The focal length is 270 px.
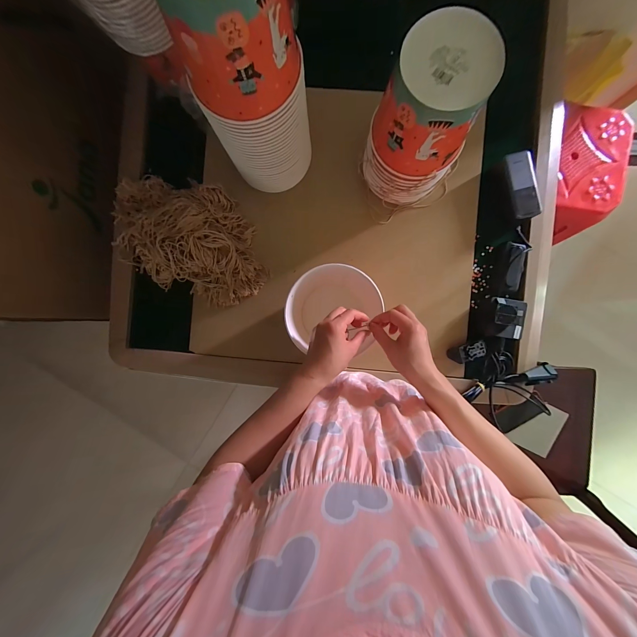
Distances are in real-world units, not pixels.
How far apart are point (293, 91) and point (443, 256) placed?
39.6 cm

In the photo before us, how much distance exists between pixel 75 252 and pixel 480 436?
3.539ft

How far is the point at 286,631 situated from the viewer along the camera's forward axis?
16.4 centimetres

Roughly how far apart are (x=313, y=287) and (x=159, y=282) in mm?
328

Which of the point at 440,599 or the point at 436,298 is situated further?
the point at 436,298

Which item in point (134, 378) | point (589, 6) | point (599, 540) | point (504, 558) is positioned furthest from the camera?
point (134, 378)

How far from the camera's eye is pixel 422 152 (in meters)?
0.41

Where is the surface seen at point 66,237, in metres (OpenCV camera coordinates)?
(-0.709, -0.229, 0.753)

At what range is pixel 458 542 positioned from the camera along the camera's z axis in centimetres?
20.6

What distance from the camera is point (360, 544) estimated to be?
208 mm

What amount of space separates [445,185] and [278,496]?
24.97 inches

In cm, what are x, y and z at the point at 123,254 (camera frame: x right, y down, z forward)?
(-41.5, -13.6, 57.1)

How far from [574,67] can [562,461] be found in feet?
4.00

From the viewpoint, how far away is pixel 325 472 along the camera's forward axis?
0.26 meters

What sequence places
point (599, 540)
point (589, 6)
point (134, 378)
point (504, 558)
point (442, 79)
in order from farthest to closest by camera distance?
point (134, 378), point (589, 6), point (442, 79), point (599, 540), point (504, 558)

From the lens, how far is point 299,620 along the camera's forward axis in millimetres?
168

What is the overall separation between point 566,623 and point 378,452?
0.16 m

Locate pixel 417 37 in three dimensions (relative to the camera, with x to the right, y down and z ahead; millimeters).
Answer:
(126, -359, 342)

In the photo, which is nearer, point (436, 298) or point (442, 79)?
point (442, 79)

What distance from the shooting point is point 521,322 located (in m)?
0.53

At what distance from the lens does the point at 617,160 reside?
0.72 m

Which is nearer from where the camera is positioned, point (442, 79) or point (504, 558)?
point (504, 558)

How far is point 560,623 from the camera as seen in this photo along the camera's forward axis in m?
0.17
